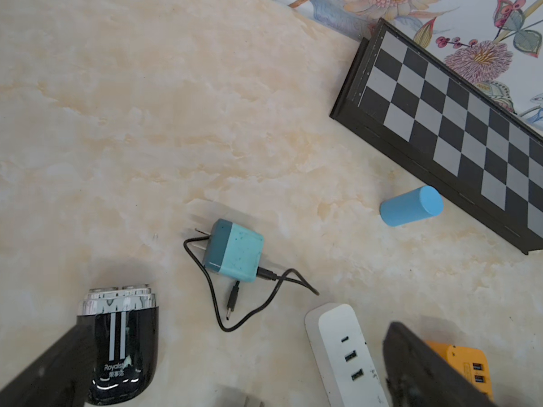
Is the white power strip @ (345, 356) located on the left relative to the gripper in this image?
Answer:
no
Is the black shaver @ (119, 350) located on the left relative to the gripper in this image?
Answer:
yes
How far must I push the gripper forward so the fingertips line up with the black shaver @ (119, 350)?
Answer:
Something like 7.0 centimetres.
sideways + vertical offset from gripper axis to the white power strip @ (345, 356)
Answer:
You'd move 9.0 centimetres right and 16.0 centimetres down.
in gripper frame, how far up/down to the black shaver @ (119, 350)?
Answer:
It's 10.8 centimetres down in the gripper's frame.
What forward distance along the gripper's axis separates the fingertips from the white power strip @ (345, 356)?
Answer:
About 10.1 centimetres, forward only.
